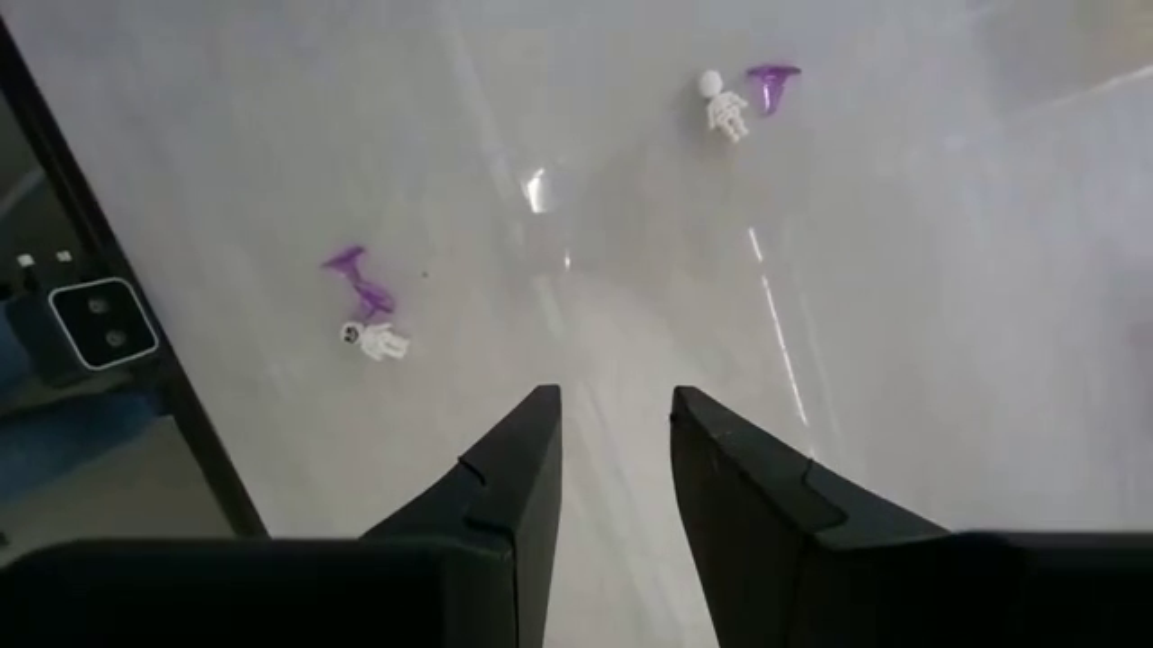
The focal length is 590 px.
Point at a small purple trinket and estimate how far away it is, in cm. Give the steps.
Pixel: (379, 305)
Edges: (340, 252), (381, 313)
Apparent size = √((381 − 340)² + (313 − 252)²) = 73 px
Physical size ≈ 3.8 cm
Depth = focal length × physical size / apparent size = 590 × 3.8 / 73 = 30.7 cm
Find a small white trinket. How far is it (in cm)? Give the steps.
Pixel: (726, 105)
Edges: (717, 72), (734, 142)
Apparent size = √((734 − 717)² + (142 − 72)²) = 72 px
Physical size ≈ 3.3 cm
Depth = focal length × physical size / apparent size = 590 × 3.3 / 72 = 27.0 cm
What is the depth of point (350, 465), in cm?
33.1
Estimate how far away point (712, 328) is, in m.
0.30
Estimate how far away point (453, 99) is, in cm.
28.7
